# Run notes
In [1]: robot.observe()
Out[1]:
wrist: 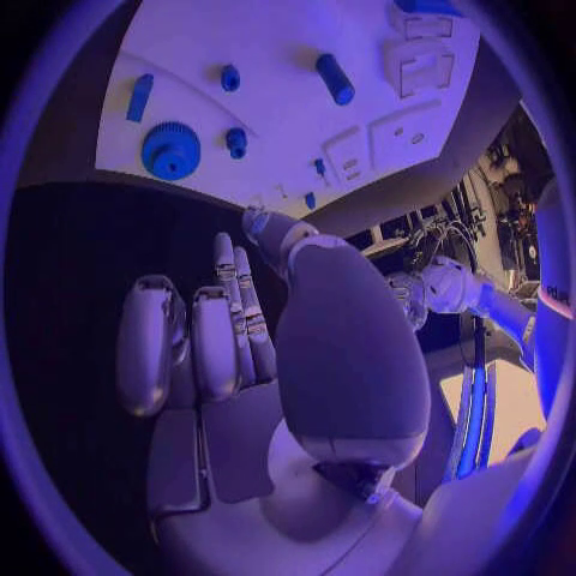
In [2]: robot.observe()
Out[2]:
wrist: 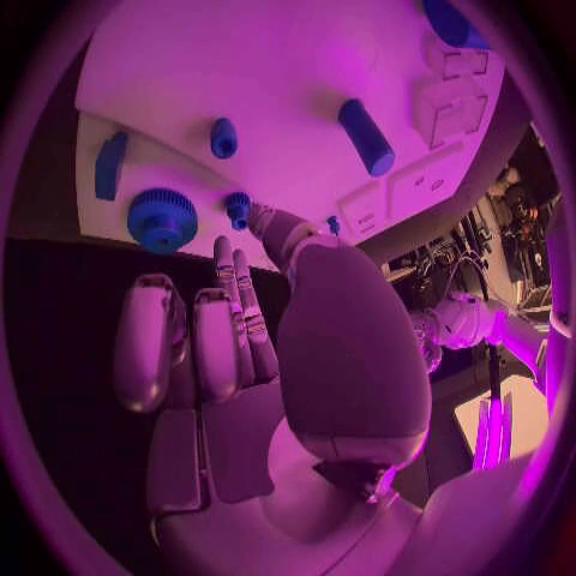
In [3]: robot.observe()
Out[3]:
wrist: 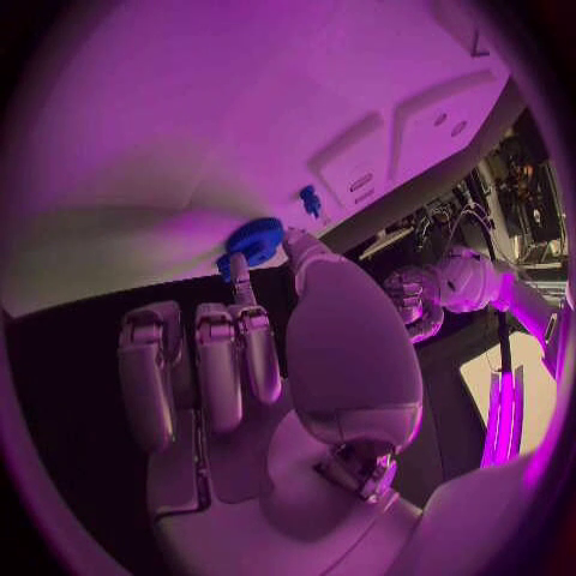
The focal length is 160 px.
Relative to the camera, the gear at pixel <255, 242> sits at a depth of 14.0 centimetres.
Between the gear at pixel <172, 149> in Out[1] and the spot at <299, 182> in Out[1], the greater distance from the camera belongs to the spot at <299, 182> in Out[1].
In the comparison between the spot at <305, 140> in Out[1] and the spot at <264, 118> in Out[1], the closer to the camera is the spot at <264, 118> in Out[1].
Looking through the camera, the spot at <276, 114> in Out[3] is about 5.2 centimetres away.
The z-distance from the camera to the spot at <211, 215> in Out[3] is 9.8 centimetres.
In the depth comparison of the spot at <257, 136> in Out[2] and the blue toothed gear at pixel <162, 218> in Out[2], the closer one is the spot at <257, 136> in Out[2].
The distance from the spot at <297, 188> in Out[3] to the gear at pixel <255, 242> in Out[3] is 5.2 centimetres.
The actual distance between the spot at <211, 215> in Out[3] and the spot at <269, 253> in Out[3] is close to 7.4 centimetres.
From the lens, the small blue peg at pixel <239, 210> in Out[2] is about 11.9 centimetres away.
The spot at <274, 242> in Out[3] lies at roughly 15.3 centimetres from the camera.
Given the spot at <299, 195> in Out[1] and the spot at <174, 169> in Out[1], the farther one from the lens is the spot at <299, 195> in Out[1].
